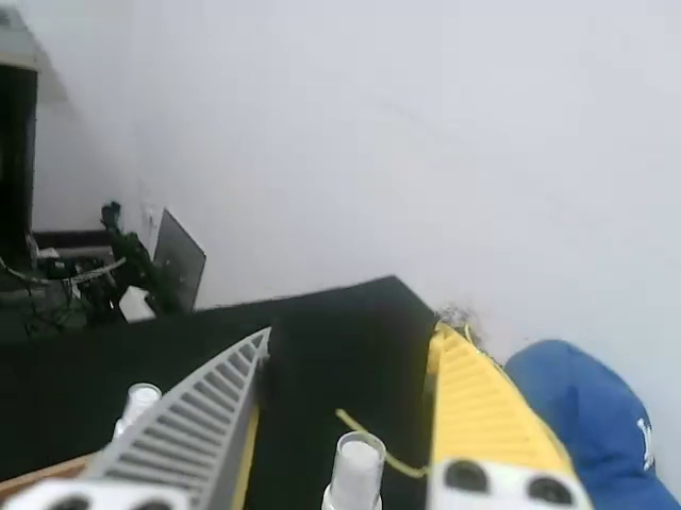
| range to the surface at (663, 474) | 57.4cm |
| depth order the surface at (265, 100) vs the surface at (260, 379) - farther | the surface at (265, 100) |
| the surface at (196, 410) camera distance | 9.2cm |
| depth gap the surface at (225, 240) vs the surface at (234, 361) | 115.4cm |
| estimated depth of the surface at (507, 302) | 70.5cm |
